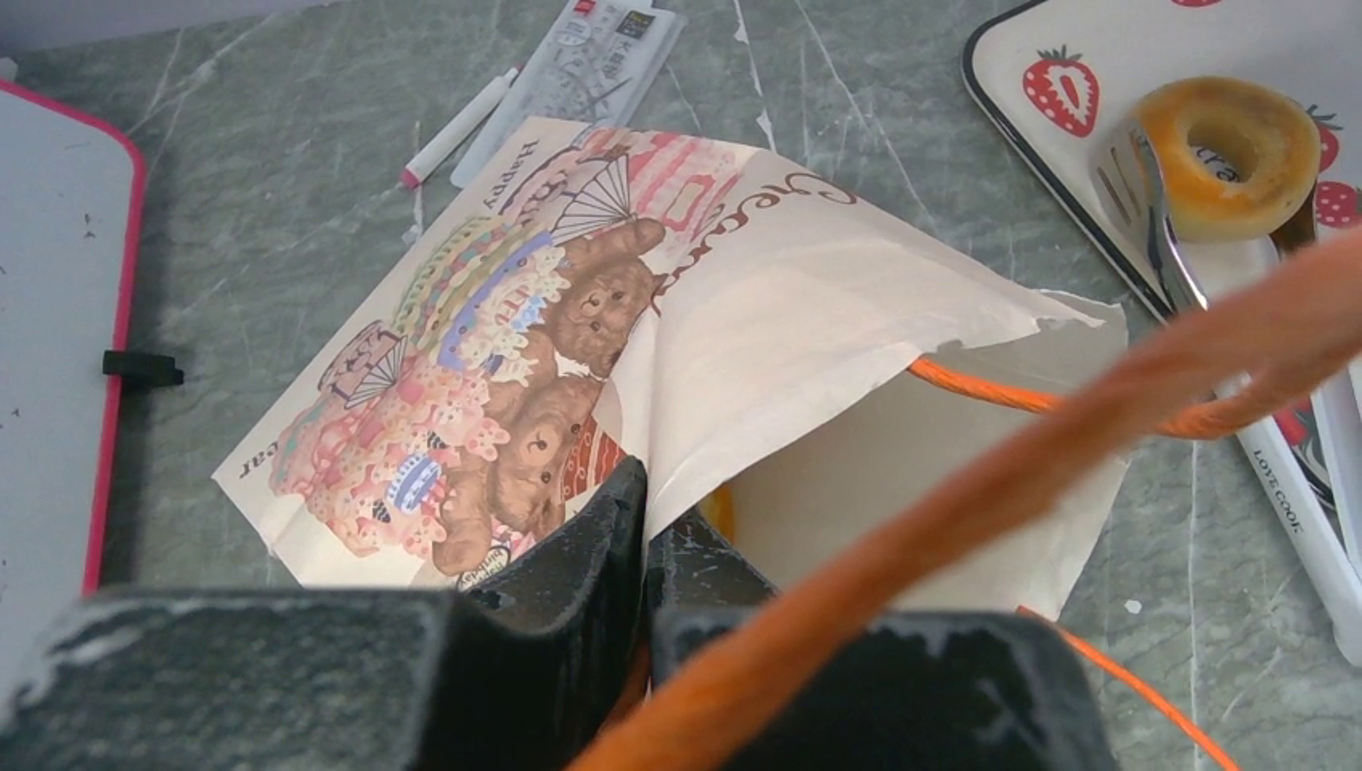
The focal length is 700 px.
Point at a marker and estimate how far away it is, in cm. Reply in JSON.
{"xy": [442, 145], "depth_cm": 43.2}
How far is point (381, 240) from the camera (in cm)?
42.2
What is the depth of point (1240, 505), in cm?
34.7
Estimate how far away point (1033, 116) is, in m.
0.43
